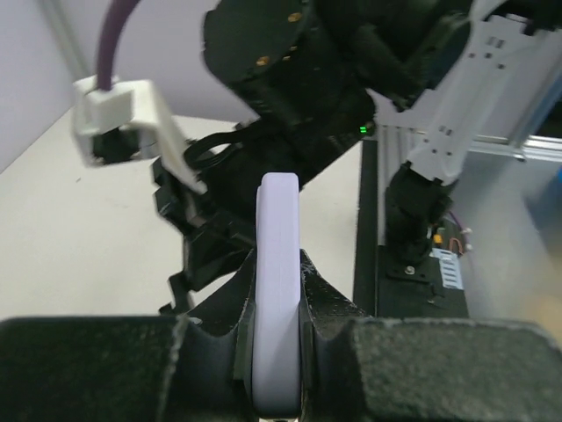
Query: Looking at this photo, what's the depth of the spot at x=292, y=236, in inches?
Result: I'd say 3.8 in.
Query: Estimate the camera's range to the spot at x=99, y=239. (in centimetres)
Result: The spot at x=99, y=239 sits about 57.7 cm away.
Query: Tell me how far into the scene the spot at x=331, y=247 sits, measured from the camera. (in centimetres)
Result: Estimated at 57.5 cm.
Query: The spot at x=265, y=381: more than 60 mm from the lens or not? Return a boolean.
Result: True
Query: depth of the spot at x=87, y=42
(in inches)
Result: That's 30.5 in.
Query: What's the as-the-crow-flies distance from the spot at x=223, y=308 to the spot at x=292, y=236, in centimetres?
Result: I get 2.7 cm.
